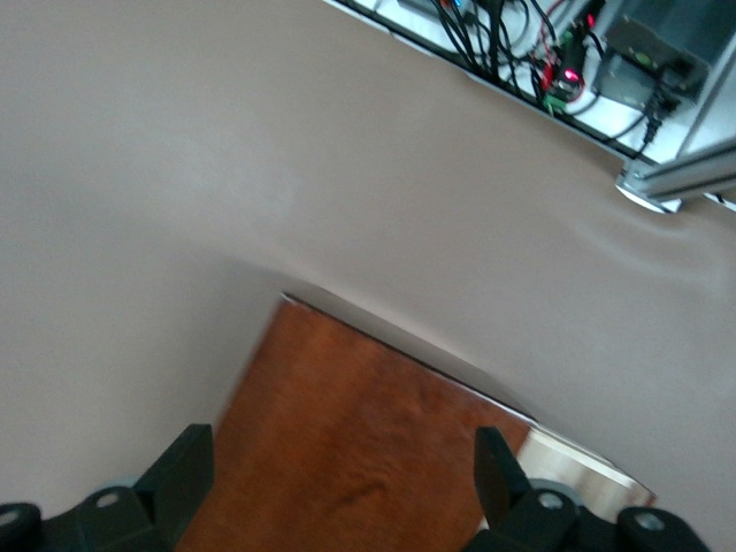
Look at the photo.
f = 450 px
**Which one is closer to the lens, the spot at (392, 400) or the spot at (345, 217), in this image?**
When the spot at (392, 400) and the spot at (345, 217) are compared by distance to the camera, the closer is the spot at (392, 400).

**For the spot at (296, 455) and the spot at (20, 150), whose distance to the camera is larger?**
In this photo, of the spot at (296, 455) and the spot at (20, 150), the more distant one is the spot at (20, 150).

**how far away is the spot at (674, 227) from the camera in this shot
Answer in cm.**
The spot at (674, 227) sits 60.6 centimetres from the camera.

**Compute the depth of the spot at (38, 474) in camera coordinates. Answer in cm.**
From the viewpoint of this photo, the spot at (38, 474) is 61.4 centimetres away.

